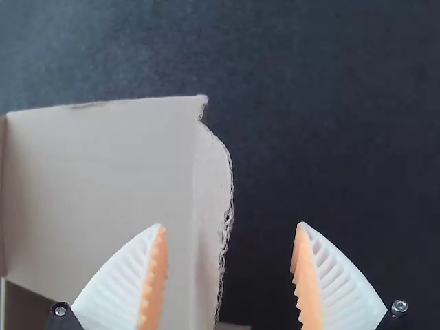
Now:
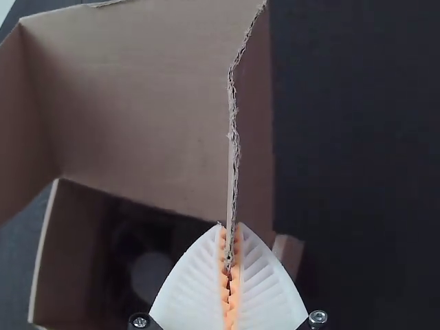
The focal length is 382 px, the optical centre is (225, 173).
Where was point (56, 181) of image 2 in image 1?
[3, 281]
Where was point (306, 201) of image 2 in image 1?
[253, 292]
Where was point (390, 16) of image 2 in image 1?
[348, 58]
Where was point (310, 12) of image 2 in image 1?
[254, 65]
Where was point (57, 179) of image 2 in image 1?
[4, 279]
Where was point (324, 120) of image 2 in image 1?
[270, 200]
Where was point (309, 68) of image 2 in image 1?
[252, 137]
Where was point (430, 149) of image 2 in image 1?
[395, 222]
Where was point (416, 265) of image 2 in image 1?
out of view
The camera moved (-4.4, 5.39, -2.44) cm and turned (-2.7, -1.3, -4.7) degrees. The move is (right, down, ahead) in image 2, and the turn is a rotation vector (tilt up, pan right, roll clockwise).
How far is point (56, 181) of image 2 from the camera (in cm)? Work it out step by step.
Match in image 1: (3, 281)
Lens distortion: too large to triangulate
Depth ≈ 26.1 cm
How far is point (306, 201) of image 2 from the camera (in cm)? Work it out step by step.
Match in image 1: (253, 292)
Lens distortion: too large to triangulate
Depth ≈ 29.2 cm
